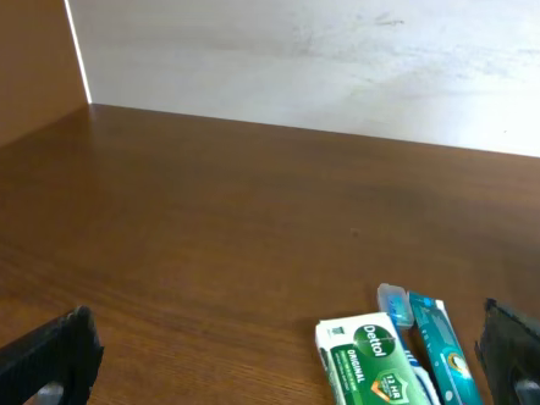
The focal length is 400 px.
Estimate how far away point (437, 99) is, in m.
0.58
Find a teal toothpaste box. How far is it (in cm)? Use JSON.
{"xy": [456, 384], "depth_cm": 24.6}
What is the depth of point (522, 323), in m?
0.08
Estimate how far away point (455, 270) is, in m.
0.36
